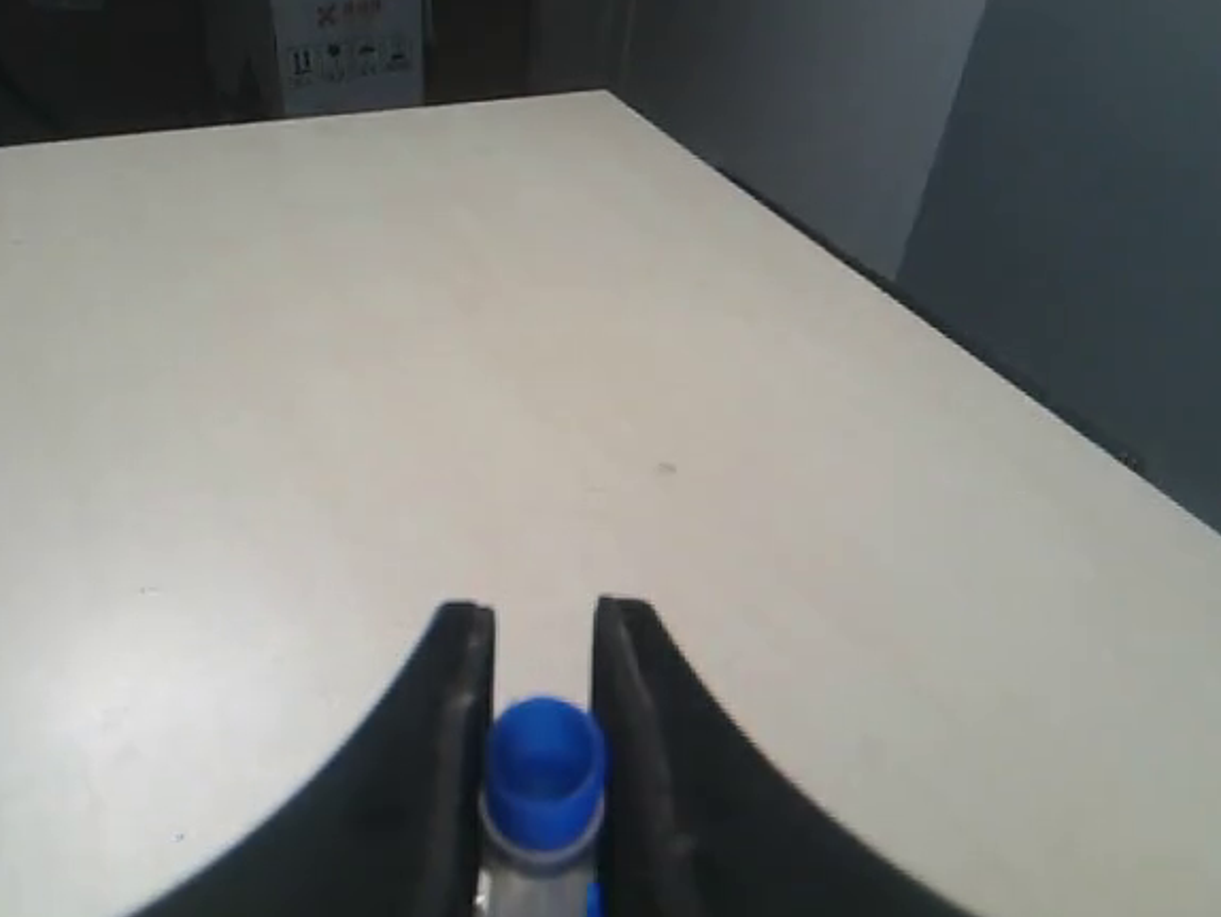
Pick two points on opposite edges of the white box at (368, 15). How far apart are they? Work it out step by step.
True size: about 20.7 cm
Endpoints: (272, 24), (423, 10)
Apparent size = sqrt((423 - 272)^2 + (24 - 10)^2) = 152 px
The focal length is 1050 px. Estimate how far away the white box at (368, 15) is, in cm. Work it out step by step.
Depth = focal length * true size / apparent size = 1050 * 20.7 / 152 = 143.0 cm
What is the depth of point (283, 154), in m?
0.655
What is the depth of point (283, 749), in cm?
31.6
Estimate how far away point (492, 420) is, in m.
0.455
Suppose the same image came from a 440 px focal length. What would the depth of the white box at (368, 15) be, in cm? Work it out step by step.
Depth = focal length * true size / apparent size = 440 * 20.7 / 152 = 59.9 cm
